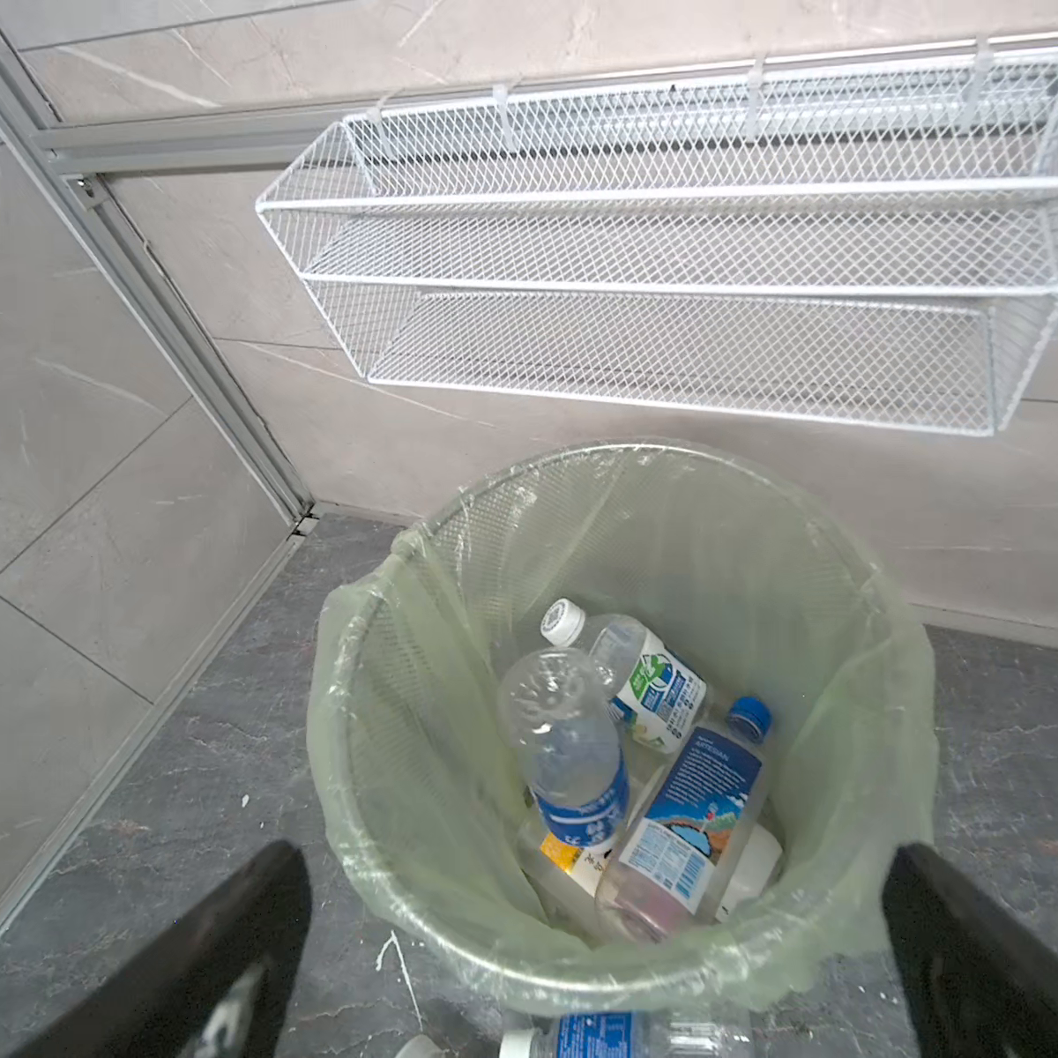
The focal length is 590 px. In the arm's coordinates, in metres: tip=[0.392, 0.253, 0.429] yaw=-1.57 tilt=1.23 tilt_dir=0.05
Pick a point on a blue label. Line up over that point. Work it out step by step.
Blue label: pixel (587, 824)
Spot straight below the gripper: (649, 999)
Error right in the picture ≈ -0.045 m
Error up in the picture ≈ 0.108 m
Picture right, in the arm's axes = (cos(yaw), sin(yaw)) = (cos(-1.57), sin(-1.57)) = (0.001, -1.000)
Picture up, in the arm's axes = (-sin(yaw), cos(yaw)) = (1.000, 0.001)
Move = error right × picture right + error up × picture up = -0.045 × (0.001, -1.000) + 0.108 × (1.000, 0.001) = (0.108, 0.045) m
Target = tip + move = (0.392, 0.253) + (0.108, 0.045) = (0.500, 0.298) m
Distance to move = √(0.108² + 0.045²) = 0.117 m
Lined up already (within 0.02 m)? 0.117 ≥ 0.02, so no
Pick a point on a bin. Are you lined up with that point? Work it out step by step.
Bin: pixel (658, 531)
Spot straight below the gripper: (649, 999)
Error right in the picture ≈ 0.016 m
Error up in the picture ≈ 0.240 m
Picture right, in the arm's axes = (cos(yaw), sin(yaw)) = (cos(-1.57), sin(-1.57)) = (0.001, -1.000)
Picture up, in the arm's axes = (-sin(yaw), cos(yaw)) = (1.000, 0.001)
Move = error right × picture right + error up × picture up = 0.016 × (0.001, -1.000) + 0.240 × (1.000, 0.001) = (0.240, -0.016) m
Target = tip + move = (0.392, 0.253) + (0.240, -0.016) = (0.632, 0.237) m
Distance to move = √(0.240² + (-0.016)²) = 0.241 m
Lined up (within 0.02 m)? 0.241 ≥ 0.02, so no
